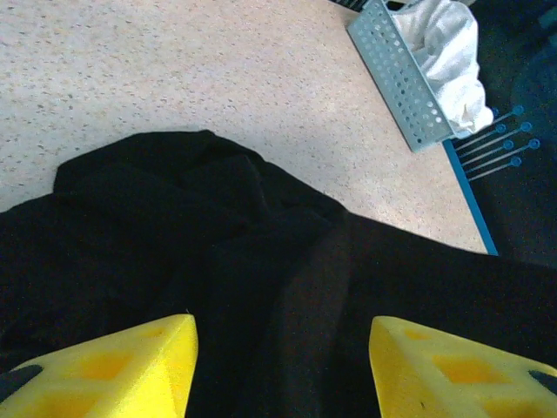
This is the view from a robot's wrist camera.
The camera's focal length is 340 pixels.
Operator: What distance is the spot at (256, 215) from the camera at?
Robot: 301 millimetres
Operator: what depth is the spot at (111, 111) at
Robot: 316 millimetres
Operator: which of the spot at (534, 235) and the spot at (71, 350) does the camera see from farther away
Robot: The spot at (534, 235)
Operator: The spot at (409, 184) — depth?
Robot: 574 millimetres
